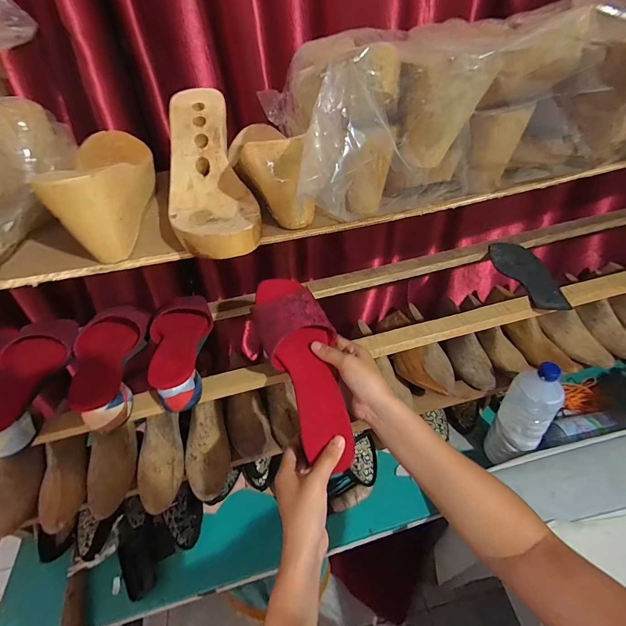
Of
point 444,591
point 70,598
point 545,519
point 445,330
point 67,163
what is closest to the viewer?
point 67,163

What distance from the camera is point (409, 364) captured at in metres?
0.698

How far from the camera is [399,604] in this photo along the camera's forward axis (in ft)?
3.822

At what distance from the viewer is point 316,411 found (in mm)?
399

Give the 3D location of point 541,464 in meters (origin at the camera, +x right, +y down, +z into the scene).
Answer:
(0.423, 0.279, 0.653)

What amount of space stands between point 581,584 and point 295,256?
1.983 ft

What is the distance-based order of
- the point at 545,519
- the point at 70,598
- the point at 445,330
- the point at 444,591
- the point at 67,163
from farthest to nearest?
the point at 444,591
the point at 70,598
the point at 545,519
the point at 445,330
the point at 67,163

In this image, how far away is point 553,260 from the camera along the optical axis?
0.848 meters

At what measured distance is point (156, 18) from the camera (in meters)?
0.481

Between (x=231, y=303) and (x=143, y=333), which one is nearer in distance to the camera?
(x=143, y=333)

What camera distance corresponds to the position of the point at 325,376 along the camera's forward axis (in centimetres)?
42.3

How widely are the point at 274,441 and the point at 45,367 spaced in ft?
1.254

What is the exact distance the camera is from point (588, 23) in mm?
238

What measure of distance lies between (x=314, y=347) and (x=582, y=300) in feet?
1.440

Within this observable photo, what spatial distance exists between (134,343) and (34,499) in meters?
0.367

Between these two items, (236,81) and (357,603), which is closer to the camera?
(236,81)

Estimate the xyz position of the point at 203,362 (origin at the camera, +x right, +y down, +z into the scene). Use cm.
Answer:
(-25.6, 11.5, 82.8)

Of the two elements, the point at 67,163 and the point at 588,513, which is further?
the point at 588,513

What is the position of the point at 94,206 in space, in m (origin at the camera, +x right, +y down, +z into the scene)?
(-0.166, -0.081, 0.265)

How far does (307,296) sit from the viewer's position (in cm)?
46.2

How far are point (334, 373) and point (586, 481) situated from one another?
0.566 meters

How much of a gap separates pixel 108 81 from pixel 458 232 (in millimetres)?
709

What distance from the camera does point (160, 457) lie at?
629mm
